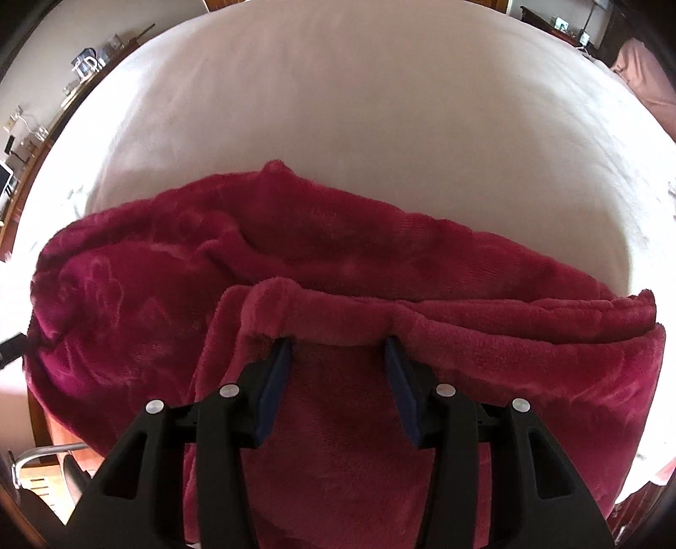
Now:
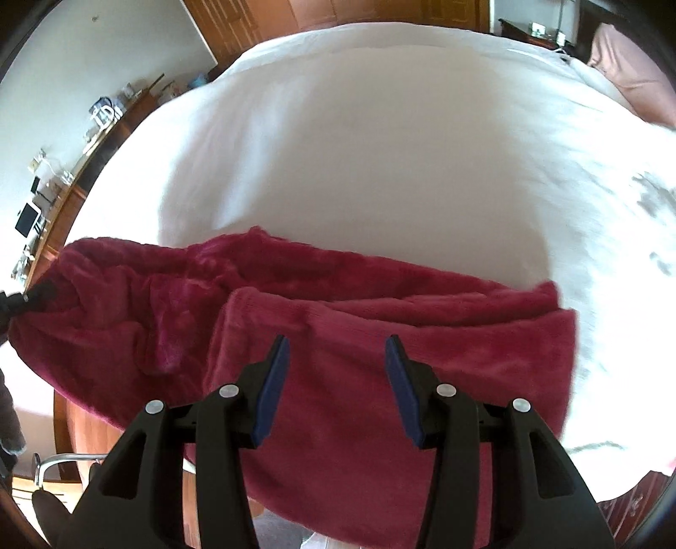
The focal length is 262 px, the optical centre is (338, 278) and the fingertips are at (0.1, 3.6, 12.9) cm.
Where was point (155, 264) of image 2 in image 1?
[110, 228]
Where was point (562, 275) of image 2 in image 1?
[637, 280]
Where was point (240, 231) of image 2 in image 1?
[246, 170]
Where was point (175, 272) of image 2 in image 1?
[135, 234]
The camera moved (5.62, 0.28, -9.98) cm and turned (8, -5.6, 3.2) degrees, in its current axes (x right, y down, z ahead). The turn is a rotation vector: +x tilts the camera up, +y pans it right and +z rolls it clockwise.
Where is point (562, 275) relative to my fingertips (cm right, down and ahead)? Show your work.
Same point in image 1: (637, 280)
Lens distortion: too large to triangulate
Estimated depth ≈ 19.1 cm
Right of the camera ≈ 22.4 cm
Down from the camera ≈ -0.3 cm
Offset = (right, down, depth) − fingertips = (22.4, -0.3, 19.1) − (0.1, 3.6, 12.9) = (22.3, -3.9, 6.2) cm
Between the fingers? no
